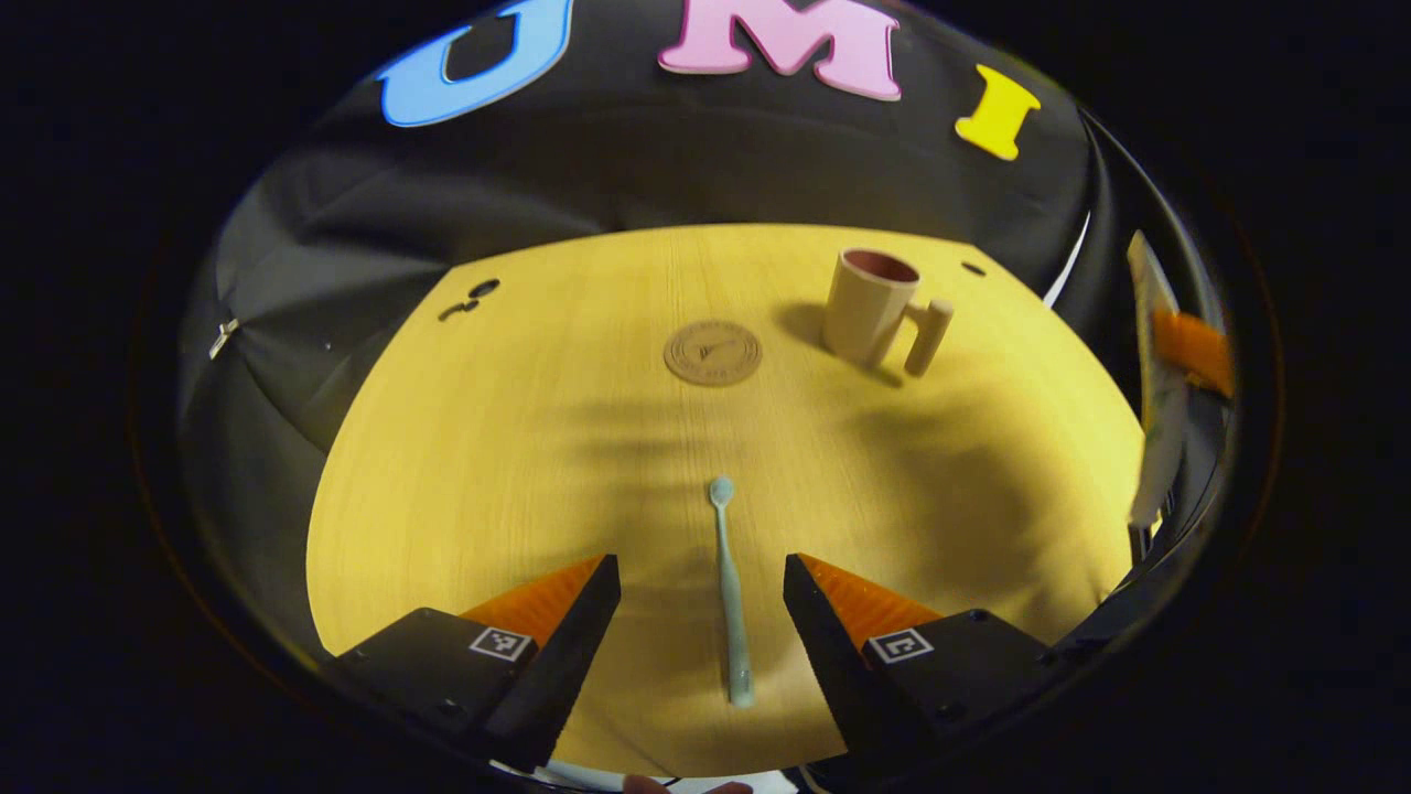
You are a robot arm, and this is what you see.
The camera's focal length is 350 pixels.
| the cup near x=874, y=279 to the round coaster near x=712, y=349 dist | 16.9 cm |
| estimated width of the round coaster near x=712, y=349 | 9.3 cm |
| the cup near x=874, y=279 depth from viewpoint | 24.9 cm |
